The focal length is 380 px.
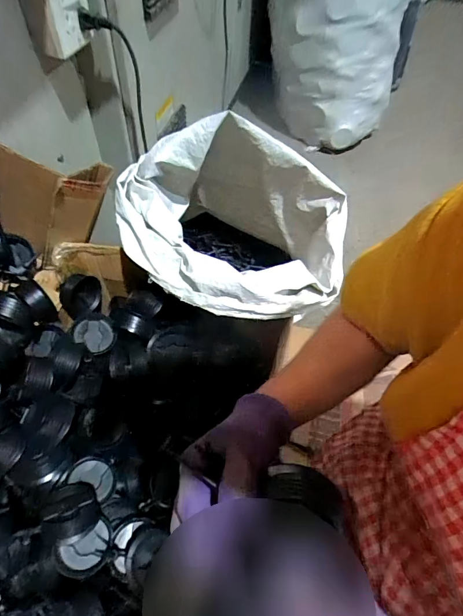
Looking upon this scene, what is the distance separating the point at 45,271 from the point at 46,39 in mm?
342

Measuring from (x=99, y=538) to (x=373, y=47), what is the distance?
4.327 ft

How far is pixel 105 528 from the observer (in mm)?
531

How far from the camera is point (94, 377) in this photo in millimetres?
611

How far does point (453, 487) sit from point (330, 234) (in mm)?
392

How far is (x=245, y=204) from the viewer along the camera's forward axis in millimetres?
754

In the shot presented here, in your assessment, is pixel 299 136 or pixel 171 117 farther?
pixel 299 136

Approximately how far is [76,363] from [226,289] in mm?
270

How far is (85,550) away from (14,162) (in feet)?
1.764

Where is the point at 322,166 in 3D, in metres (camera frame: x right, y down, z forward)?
(0.328, -0.512, 1.391)

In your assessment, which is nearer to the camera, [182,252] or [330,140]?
[182,252]

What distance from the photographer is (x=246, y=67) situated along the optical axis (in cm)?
152.7

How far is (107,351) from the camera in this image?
2.073 ft

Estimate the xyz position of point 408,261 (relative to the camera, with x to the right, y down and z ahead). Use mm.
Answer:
(121, -32, 262)

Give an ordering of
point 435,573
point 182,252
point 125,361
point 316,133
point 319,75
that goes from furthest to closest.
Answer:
point 316,133, point 319,75, point 125,361, point 182,252, point 435,573

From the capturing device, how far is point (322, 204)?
59.9 centimetres

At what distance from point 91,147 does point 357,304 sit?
58.3cm

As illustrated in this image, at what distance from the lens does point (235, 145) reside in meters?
0.635

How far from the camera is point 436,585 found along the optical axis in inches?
12.57

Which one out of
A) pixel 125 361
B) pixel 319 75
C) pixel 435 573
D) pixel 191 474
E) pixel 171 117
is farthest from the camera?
pixel 319 75

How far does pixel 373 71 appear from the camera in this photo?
3.783 ft

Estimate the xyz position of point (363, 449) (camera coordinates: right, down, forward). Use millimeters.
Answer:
(143, 154, 417)
